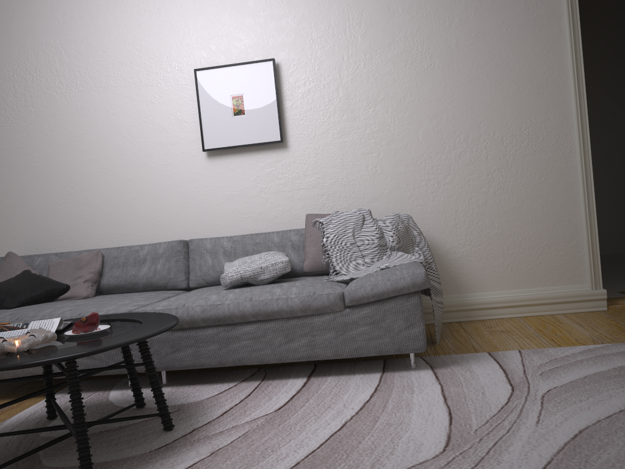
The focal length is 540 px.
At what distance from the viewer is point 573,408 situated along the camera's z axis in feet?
6.46

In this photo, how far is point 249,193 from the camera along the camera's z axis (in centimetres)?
383

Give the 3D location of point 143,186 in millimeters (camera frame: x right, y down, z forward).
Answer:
(-1385, -352, 3920)

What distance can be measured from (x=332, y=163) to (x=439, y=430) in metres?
2.23

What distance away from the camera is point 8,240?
4.06 metres

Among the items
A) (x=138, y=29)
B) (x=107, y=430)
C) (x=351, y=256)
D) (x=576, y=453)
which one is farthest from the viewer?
(x=138, y=29)

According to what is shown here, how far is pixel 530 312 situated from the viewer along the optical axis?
143 inches

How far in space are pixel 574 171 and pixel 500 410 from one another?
211 cm

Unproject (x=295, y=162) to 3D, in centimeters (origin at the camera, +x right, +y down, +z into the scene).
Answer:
(-27, -51, 378)

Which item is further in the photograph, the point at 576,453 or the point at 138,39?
the point at 138,39

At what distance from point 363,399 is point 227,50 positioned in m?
2.65

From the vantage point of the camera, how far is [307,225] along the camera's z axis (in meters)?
3.37

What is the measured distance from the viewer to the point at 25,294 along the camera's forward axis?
3.17 m

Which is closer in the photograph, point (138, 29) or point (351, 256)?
point (351, 256)

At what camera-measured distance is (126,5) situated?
3875 mm

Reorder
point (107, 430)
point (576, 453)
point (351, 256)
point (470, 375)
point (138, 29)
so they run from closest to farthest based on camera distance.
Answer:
point (576, 453) < point (107, 430) < point (470, 375) < point (351, 256) < point (138, 29)

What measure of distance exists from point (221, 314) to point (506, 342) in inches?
61.8

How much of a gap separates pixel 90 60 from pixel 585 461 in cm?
394

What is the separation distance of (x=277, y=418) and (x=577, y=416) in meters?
1.12

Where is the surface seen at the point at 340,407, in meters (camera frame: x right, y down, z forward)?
(0.03, 0.71, 2.23)

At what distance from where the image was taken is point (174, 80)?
3859 mm

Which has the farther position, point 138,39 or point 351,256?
point 138,39

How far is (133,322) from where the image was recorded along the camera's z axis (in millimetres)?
2317
